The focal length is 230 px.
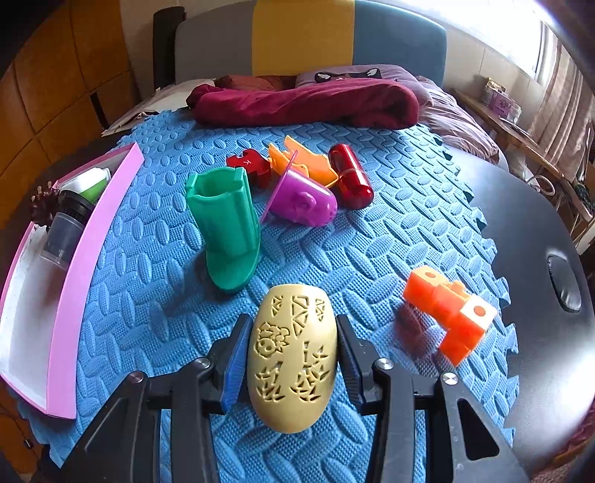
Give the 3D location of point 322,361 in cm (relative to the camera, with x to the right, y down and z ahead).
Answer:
(1.3, 4.5, 9.4)

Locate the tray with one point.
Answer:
[71,294]

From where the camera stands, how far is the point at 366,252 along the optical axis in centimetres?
15.8

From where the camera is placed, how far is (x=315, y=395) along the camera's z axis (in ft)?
0.28

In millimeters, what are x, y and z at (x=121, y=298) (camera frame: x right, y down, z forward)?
(-130, 29, 136)

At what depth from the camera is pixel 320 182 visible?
179mm

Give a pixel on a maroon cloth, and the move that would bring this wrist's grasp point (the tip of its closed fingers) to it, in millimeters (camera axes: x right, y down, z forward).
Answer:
(305, 102), offset (15, -235, 111)

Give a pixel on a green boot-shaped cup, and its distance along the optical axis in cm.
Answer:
(227, 227), 12.2 cm

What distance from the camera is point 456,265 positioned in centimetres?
15.3

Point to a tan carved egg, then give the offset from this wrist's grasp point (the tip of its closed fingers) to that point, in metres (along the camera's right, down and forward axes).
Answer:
[292, 357], offset (-0.001, 0.006, -0.036)

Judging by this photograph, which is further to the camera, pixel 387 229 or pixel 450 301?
pixel 387 229

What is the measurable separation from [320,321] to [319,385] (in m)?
0.03

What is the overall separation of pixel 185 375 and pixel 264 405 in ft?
0.12

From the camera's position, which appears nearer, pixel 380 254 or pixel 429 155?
pixel 380 254

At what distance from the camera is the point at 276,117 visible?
0.829 ft

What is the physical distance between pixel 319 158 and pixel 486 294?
18.4 cm

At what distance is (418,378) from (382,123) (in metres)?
0.30

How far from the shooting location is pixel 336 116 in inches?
9.86

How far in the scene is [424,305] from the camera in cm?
11.7

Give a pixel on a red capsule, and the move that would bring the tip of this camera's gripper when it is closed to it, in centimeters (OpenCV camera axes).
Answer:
(351, 175), offset (4.5, -10.3, 3.8)

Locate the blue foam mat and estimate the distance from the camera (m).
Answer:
[372, 238], 0.165 m

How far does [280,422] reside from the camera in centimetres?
8.0

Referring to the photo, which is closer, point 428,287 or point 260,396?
point 260,396
